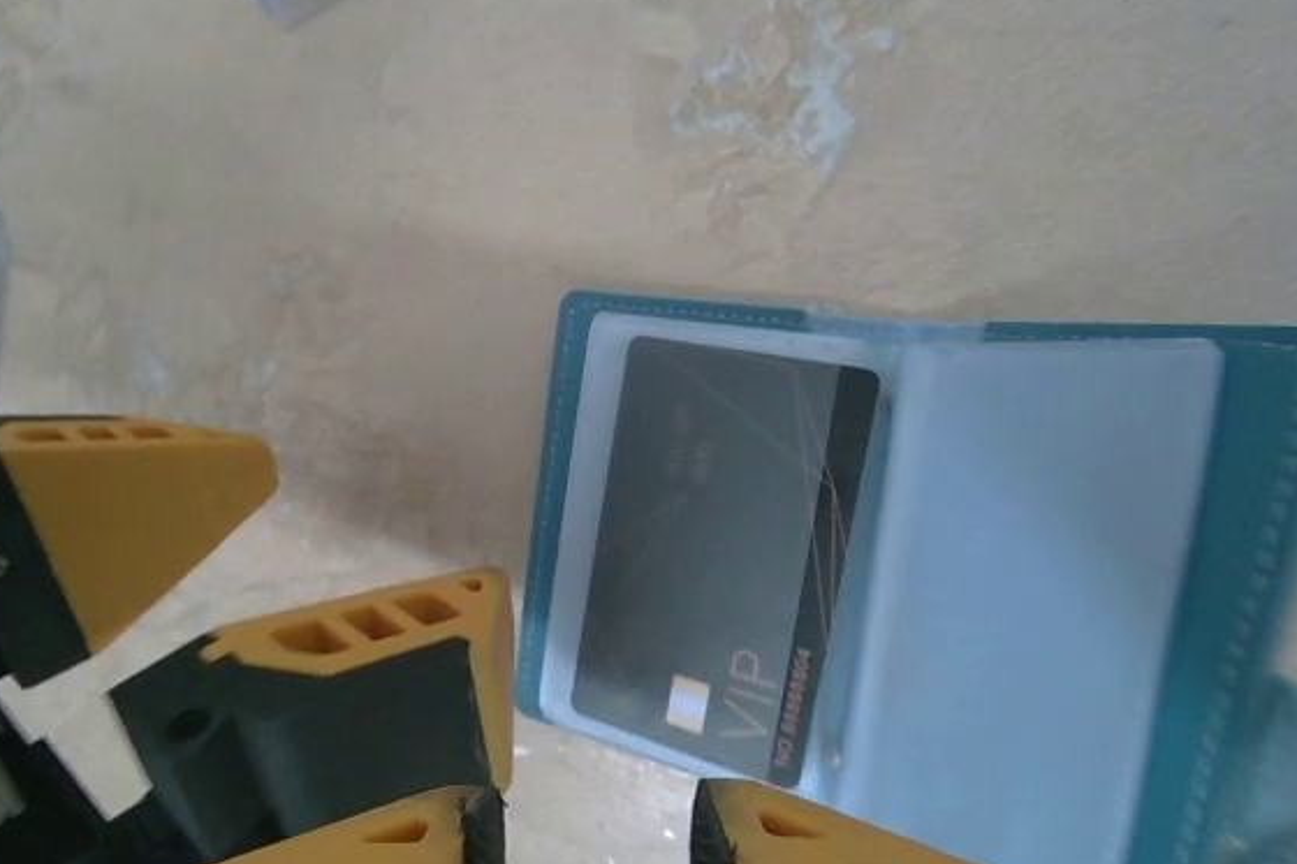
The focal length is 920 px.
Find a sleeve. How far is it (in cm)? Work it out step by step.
Position in the image: (1038, 570)
Edge pixels: (532, 548), (1271, 648)
Size in the image = √((1271 − 532)² + (648 − 548)²) = 746 px
Actual size ≈ 14.4 cm
Distance from the camera = focal length × actual size ÷ size in the image = 920 × 14.4 ÷ 746 = 17.8 cm
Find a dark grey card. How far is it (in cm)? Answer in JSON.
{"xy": [726, 561], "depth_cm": 18.8}
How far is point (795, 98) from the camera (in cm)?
18.9
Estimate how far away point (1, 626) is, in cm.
20.0
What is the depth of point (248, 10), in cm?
26.4
